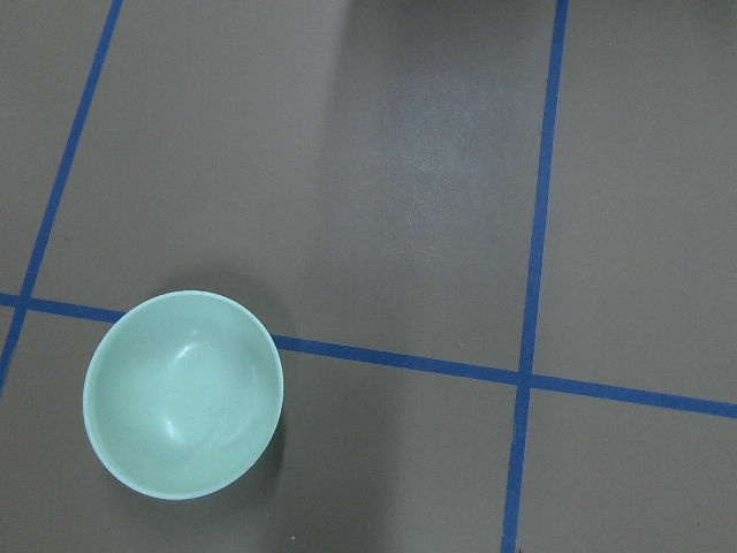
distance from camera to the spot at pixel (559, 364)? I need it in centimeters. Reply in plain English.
The z-distance from the camera to the spot at pixel (559, 364) is 40.2 centimeters.
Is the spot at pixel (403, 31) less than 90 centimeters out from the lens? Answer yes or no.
Yes
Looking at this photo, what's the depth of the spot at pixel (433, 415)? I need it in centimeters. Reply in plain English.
The scene depth at the spot at pixel (433, 415) is 39.7 centimeters.
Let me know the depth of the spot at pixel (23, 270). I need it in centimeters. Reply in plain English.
In camera coordinates, the spot at pixel (23, 270) has a depth of 43.4 centimeters.
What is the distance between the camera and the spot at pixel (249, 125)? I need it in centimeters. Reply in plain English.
The spot at pixel (249, 125) sits 45.5 centimeters from the camera.
